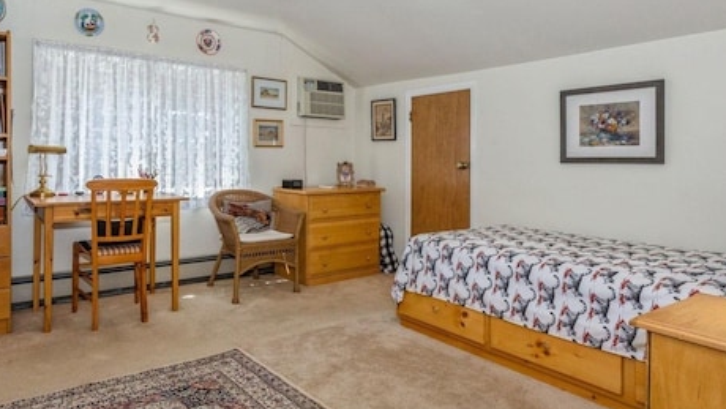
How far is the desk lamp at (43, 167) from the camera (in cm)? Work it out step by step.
Opposite edges: (45, 144), (45, 198)
Real size ≈ 39.1 cm
Size in the image = 198 - 144 = 54 px
Focal length ≈ 520 px
Distance = focal length · real size / size in the image = 520 · 39.1 / 54 = 376.5 cm
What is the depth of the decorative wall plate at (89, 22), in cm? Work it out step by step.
Opposite edges: (74, 22), (104, 22)
Real size ≈ 23.1 cm
Size in the image = 104 - 74 = 30 px
Distance = focal length · real size / size in the image = 520 · 23.1 / 30 = 400.4 cm
